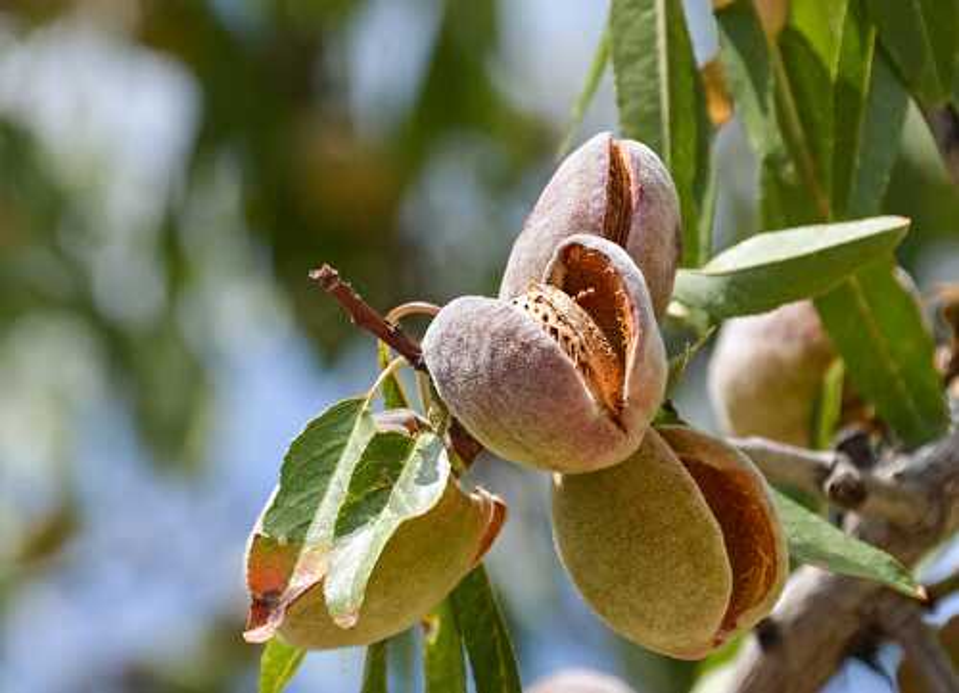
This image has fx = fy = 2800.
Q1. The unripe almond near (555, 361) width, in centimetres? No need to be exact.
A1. 3

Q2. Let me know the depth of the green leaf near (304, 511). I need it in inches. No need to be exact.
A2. 17

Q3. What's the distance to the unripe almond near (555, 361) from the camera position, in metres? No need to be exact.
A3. 0.40

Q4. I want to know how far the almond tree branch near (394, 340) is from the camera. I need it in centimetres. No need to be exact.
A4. 43

